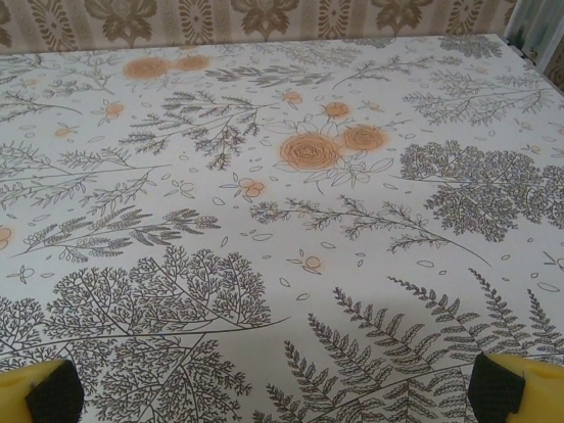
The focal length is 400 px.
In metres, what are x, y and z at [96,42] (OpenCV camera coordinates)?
(-0.191, -0.174, 0.410)

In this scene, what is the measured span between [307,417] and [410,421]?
0.041m

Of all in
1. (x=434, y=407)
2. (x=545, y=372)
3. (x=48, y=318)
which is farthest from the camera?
(x=48, y=318)

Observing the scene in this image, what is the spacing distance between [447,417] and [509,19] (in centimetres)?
43.8

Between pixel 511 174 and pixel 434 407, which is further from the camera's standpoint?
pixel 511 174

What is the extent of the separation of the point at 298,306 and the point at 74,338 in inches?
4.12

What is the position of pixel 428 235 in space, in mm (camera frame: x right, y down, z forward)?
(81, 13, 222)

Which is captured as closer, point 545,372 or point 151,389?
point 545,372

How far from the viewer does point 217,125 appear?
29.3cm

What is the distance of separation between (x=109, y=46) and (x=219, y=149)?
236mm

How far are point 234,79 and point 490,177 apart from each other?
8.37 inches

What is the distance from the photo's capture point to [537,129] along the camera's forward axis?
0.964 ft

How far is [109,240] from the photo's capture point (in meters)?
0.217

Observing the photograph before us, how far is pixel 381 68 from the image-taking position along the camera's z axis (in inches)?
13.97

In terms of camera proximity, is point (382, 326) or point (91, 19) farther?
point (91, 19)

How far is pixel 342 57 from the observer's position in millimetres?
368

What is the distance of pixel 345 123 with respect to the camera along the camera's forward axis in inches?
11.70

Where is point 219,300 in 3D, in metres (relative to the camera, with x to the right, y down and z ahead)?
(-0.030, 0.043, 0.192)

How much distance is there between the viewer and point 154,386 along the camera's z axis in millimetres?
163

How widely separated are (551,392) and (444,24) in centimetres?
44.8

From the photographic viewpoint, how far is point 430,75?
0.348m

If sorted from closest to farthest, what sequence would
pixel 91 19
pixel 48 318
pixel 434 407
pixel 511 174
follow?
pixel 434 407, pixel 48 318, pixel 511 174, pixel 91 19

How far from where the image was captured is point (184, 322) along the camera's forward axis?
0.602 ft
